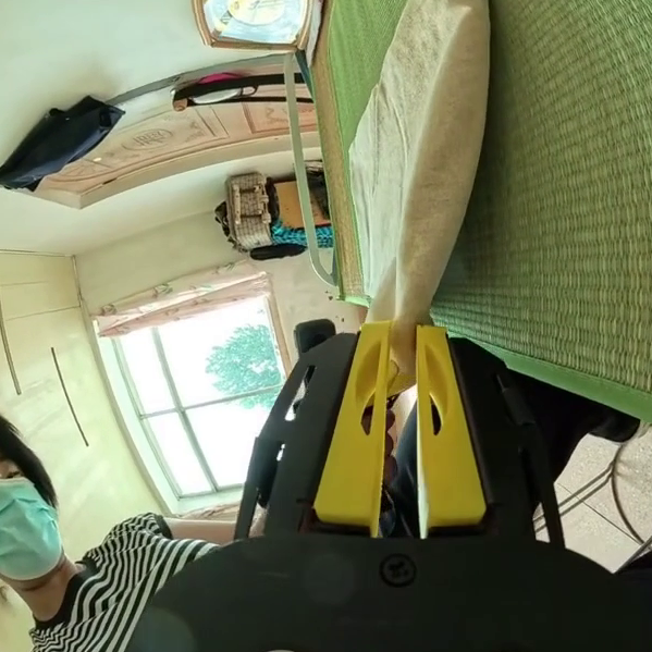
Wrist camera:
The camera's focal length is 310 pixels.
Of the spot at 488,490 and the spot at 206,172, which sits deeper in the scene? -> the spot at 206,172
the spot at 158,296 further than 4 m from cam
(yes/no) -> no
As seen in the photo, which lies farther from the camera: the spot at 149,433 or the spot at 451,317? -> the spot at 149,433
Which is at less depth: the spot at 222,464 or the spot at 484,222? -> the spot at 484,222
